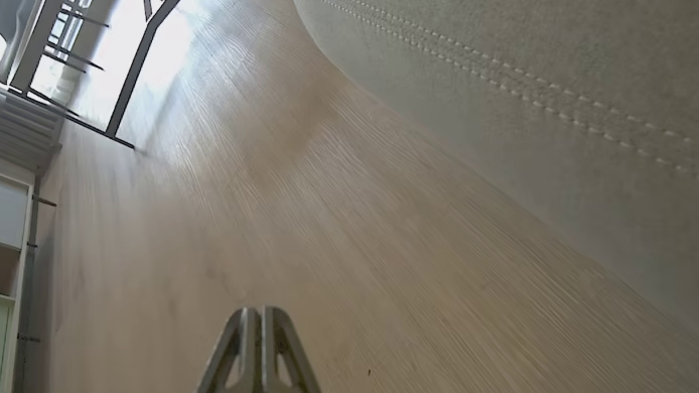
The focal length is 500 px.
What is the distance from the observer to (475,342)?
54.5 centimetres

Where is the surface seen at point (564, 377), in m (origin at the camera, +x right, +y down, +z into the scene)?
(0.191, 0.164, 0.474)

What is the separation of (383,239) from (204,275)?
49.3 centimetres

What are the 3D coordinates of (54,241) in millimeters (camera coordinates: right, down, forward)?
(-1432, 211, 2205)

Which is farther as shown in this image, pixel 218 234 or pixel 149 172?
pixel 149 172

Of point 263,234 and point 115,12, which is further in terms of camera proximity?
point 115,12

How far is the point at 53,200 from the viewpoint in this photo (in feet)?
8.212

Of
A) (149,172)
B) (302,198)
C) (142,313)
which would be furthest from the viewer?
(149,172)

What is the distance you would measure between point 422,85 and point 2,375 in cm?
179.9

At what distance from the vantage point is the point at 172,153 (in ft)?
4.589

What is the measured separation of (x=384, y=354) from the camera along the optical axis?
0.621 m

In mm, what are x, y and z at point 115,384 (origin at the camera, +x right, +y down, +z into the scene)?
(-610, 494, 1185)

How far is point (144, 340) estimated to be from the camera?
1144 millimetres

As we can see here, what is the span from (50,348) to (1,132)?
1792 mm

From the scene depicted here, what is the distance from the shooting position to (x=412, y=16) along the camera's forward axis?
0.276 m

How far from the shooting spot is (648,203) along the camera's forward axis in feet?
0.646

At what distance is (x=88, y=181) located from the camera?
2063 millimetres

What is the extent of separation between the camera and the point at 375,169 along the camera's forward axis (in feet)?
2.472

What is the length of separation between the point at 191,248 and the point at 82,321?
0.754 metres

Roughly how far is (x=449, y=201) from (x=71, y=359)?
1.464m

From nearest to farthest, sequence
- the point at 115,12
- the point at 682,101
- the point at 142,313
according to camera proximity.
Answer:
the point at 682,101
the point at 142,313
the point at 115,12

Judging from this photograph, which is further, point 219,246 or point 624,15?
point 219,246

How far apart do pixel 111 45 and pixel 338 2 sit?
2543 mm
